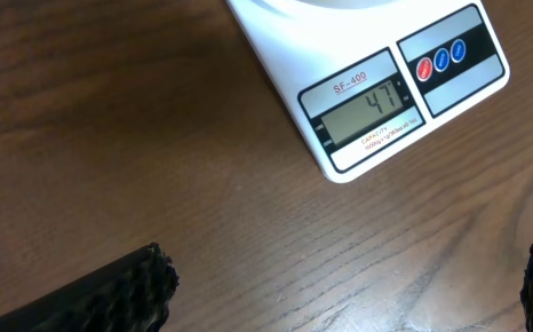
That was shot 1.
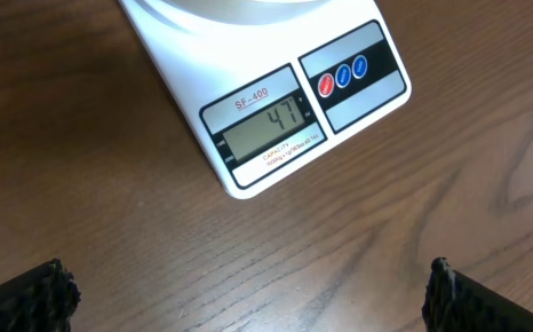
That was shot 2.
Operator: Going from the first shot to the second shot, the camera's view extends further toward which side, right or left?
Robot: Right.
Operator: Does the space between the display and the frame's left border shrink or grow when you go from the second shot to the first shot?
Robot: Grow.
